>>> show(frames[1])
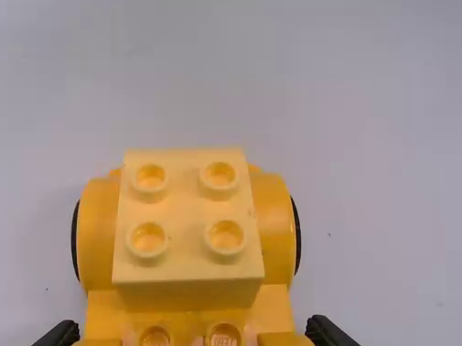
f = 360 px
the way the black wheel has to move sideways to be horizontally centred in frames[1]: right.
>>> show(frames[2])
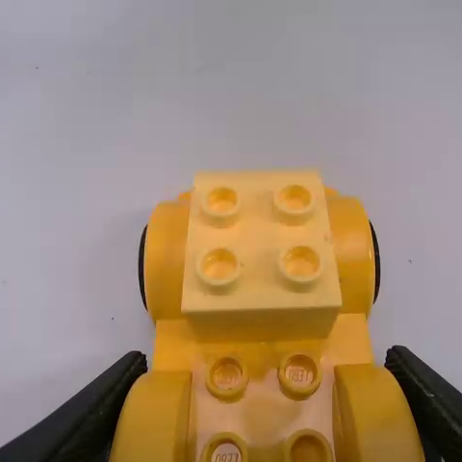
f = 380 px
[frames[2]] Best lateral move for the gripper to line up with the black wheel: left.
